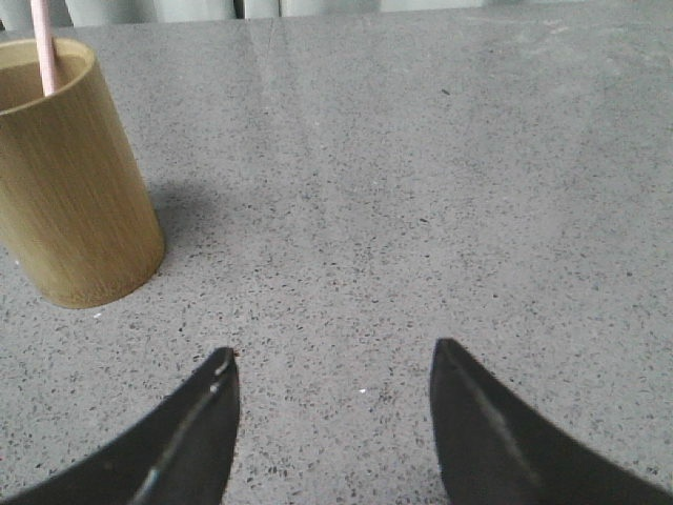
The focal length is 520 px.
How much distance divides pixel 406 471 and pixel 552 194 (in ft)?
0.73

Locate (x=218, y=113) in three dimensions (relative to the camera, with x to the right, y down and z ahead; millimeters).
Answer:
(-102, -112, 458)

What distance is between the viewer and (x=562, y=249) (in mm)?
325

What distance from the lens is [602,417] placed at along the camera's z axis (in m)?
0.25

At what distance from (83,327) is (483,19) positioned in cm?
50.9

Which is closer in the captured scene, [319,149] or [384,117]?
[319,149]

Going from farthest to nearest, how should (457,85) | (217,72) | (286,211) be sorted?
1. (217,72)
2. (457,85)
3. (286,211)

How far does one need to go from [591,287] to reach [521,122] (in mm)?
177

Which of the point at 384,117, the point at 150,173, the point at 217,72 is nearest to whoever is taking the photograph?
the point at 150,173

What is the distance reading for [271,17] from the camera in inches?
23.79

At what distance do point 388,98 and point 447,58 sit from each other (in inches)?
3.78

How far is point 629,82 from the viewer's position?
0.47 metres

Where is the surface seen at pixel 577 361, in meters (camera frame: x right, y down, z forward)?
(0.126, 0.062, 0.269)

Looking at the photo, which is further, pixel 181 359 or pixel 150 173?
pixel 150 173

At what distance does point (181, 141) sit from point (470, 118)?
0.793 ft

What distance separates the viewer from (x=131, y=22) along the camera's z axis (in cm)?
62.5

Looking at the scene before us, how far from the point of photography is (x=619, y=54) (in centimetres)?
50.5

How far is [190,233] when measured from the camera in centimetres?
34.9

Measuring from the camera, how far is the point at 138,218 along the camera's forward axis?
0.29 meters

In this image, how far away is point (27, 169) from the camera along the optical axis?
0.23m

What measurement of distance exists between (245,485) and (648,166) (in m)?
0.35

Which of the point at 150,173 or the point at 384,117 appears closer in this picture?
the point at 150,173

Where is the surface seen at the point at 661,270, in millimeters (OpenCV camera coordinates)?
(195, 18, 309)
